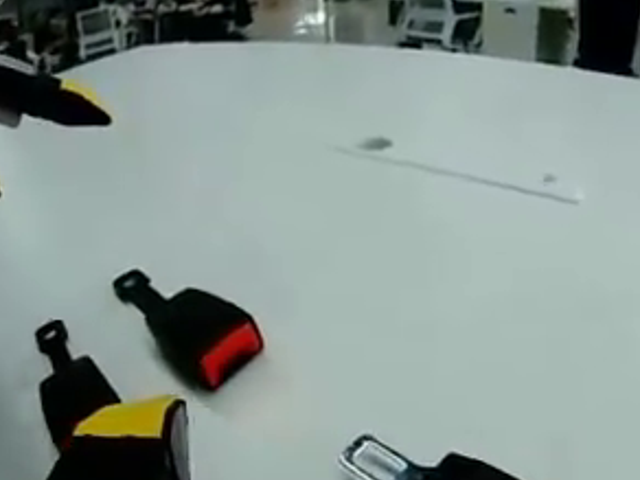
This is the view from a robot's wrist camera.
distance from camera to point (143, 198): 52 cm.
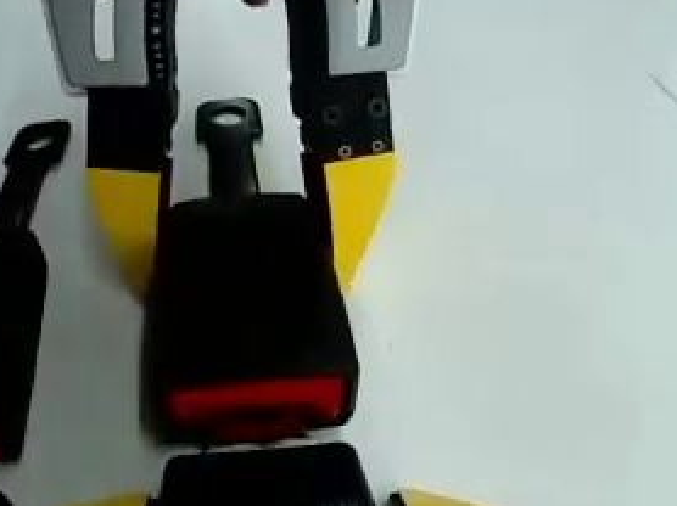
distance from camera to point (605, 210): 21 cm.
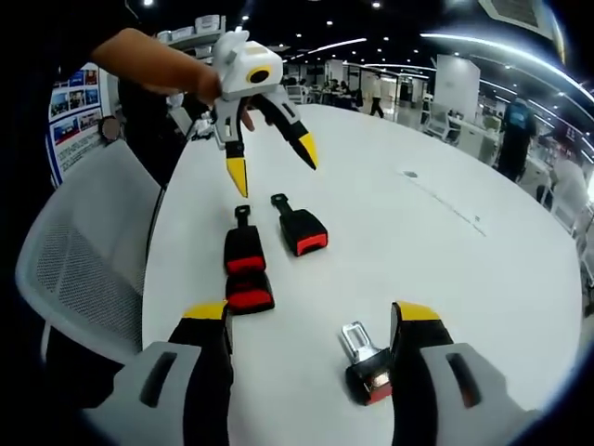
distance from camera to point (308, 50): 485 cm.
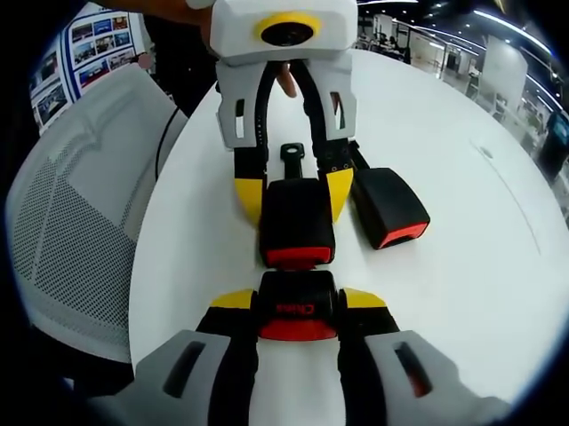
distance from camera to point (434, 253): 13 cm.
